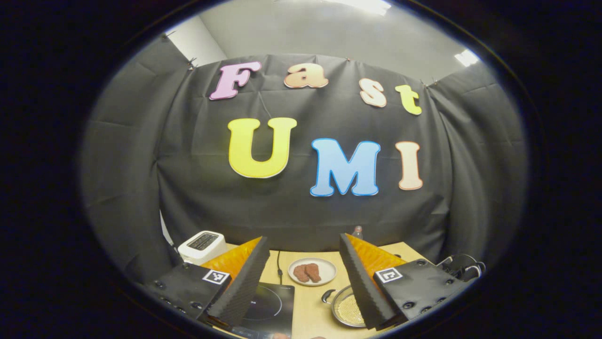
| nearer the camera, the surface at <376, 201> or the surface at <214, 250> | The surface at <214, 250> |
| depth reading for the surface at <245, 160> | 0.70 m |
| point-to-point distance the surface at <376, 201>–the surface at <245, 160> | 0.70 m |
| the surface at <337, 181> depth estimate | 0.70 m |
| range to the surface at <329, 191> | 0.71 m |
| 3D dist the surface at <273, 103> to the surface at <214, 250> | 0.82 m |
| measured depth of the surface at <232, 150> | 0.69 m |
